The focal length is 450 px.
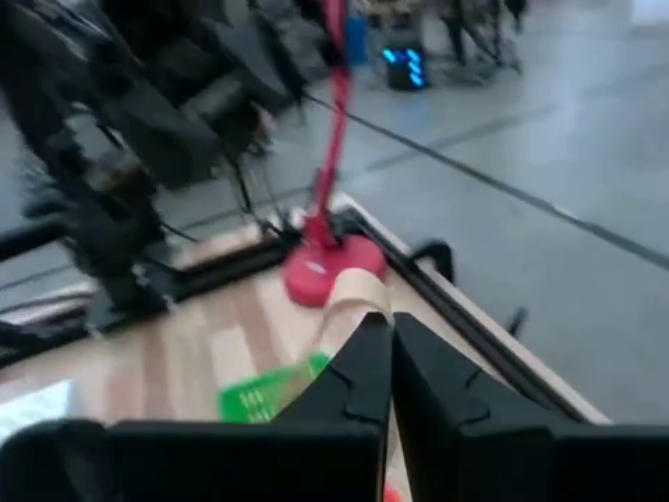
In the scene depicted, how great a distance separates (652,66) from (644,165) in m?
2.124

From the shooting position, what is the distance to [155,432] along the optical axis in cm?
3.5

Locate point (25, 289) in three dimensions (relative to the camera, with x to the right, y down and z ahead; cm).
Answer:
(-177.4, 22.1, 263.2)

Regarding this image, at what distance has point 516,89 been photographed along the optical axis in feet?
13.918

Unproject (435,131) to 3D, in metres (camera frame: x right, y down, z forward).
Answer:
(0.840, -0.988, 3.743)

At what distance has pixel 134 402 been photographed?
20.73 inches

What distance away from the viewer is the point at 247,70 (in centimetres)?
24.5

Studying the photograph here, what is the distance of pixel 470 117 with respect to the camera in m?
3.875

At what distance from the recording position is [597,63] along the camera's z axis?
4399mm

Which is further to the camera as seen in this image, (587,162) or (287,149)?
(287,149)

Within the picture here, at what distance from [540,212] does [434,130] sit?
164.6 centimetres

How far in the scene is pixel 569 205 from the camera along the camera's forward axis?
2365 millimetres

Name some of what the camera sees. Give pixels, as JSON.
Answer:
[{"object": "tan rubber band", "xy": [351, 296]}]

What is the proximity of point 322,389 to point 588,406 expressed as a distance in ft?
1.374

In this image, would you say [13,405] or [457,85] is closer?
[13,405]

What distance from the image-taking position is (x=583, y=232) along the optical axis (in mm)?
2145

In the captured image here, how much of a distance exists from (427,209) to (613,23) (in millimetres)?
4524

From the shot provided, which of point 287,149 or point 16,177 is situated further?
point 287,149
